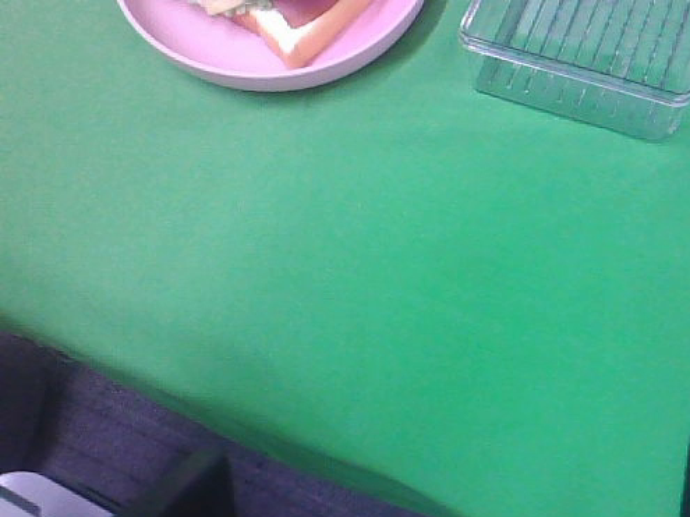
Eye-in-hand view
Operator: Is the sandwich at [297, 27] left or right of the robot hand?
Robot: left
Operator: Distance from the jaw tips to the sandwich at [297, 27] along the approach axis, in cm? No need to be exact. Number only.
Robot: 35
